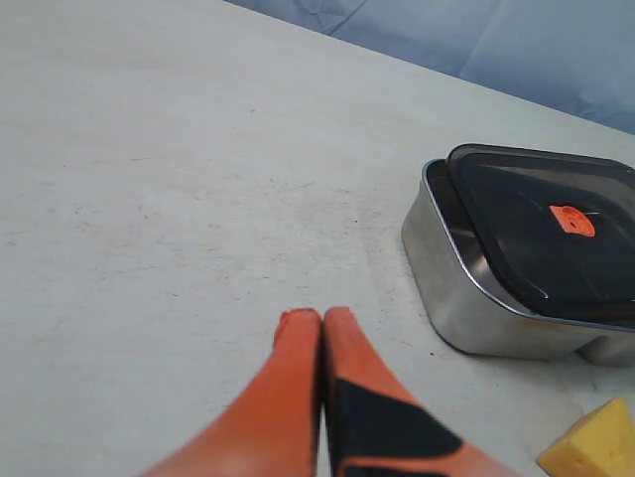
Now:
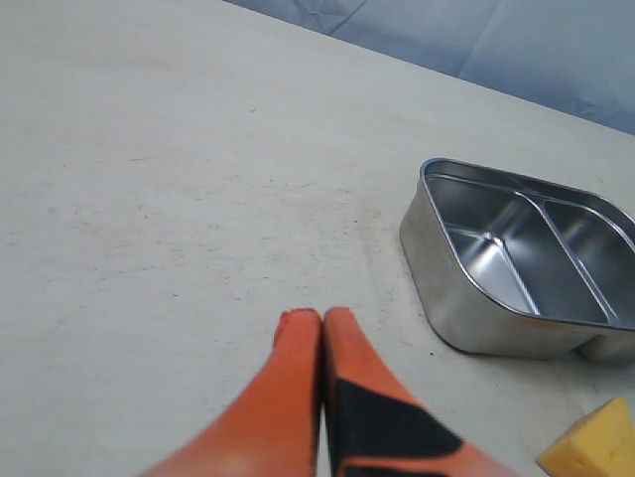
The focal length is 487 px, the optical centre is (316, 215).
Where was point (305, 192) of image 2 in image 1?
[305, 192]
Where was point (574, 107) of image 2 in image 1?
[576, 108]
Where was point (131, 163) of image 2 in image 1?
[131, 163]
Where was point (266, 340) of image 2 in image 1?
[266, 340]
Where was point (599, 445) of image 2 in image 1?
[601, 447]
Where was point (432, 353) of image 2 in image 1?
[432, 353]
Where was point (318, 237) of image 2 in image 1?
[319, 237]
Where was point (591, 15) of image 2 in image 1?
[593, 15]
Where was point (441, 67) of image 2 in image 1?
[442, 67]
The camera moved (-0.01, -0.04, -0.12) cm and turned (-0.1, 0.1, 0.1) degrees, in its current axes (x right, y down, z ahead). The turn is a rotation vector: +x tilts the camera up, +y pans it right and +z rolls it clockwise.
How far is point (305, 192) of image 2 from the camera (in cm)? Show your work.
Match in image 1: (305, 192)
Lens distortion: small
Without the rotation = (305, 192) rotated by (0.1, -0.1, -0.1) degrees = (304, 191)
Disparity in x = 304 - 305 = -1 px, too small to triangulate
Depth by eye ~ 38.3 cm
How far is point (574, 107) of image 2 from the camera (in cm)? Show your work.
Match in image 1: (576, 108)
Lens distortion: small
Without the rotation = (576, 108) rotated by (0.1, -0.1, -0.1) degrees = (575, 107)
Disparity in x = 575 - 574 = 1 px, too small to triangulate
Depth by eye ~ 78.2 cm
